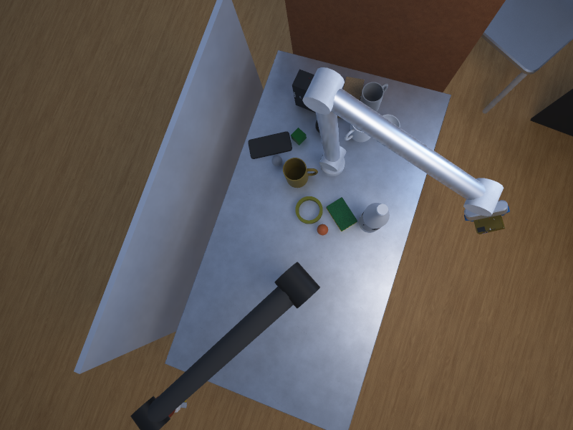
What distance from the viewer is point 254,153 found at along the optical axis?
4.454ft

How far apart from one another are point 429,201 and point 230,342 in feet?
5.202

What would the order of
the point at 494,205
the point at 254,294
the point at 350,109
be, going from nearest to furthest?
the point at 350,109
the point at 494,205
the point at 254,294

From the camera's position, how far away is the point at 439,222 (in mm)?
2002

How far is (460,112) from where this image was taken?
207.2 centimetres

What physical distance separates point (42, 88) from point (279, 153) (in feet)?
6.520

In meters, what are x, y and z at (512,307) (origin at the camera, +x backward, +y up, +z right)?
(-1.903, -0.484, 1.189)

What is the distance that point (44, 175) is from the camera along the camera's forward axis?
2298 mm

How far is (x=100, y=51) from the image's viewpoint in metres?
2.379

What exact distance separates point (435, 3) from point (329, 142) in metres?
0.573

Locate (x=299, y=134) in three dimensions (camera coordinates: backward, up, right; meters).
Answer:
(-1.317, 0.293, 0.048)

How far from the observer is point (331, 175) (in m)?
1.314

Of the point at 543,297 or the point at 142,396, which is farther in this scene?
the point at 142,396

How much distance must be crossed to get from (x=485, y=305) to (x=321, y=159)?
134.3 cm

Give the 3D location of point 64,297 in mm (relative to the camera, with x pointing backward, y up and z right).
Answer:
(-2173, -497, -1336)

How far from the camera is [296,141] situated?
1.327m

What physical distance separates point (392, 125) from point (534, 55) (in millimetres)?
1278

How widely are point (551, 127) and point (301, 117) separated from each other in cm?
153.9

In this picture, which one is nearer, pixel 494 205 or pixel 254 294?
pixel 494 205

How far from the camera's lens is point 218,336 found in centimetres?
128.8

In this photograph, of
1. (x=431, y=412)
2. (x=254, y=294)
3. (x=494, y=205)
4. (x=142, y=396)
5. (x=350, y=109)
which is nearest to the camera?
(x=350, y=109)

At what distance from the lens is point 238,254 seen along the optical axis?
1321mm

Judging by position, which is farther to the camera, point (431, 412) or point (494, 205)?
point (431, 412)
